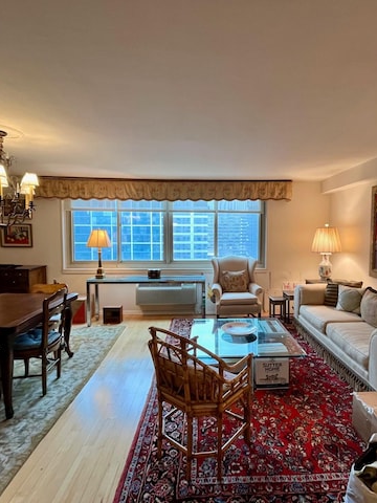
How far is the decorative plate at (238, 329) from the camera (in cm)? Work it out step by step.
Edges: (221, 327), (256, 329)
True size ≈ 36.3 cm
Size in the image = √((256 - 221)² + (329 - 327)²) = 35 px
Focal length ≈ 290 px
Distance = focal length · true size / size in the image = 290 · 36.3 / 35 = 300.8 cm
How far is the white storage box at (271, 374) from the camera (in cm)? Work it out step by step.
Edges: (253, 372), (290, 372)
True size ≈ 33.7 cm
Size in the image = 290 - 253 = 37 px
Distance = focal length · true size / size in the image = 290 · 33.7 / 37 = 264.1 cm
